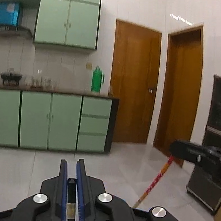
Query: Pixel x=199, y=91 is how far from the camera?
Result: That's 2.23 m.
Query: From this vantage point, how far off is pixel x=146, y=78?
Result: I'd estimate 2.92 m.
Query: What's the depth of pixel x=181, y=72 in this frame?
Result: Roughly 2.67 m from the viewpoint.
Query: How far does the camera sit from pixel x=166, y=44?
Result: Depth: 2.84 m.
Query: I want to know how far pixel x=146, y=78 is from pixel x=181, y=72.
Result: It's about 0.61 m.
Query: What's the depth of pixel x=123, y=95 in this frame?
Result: It's about 2.83 m away.
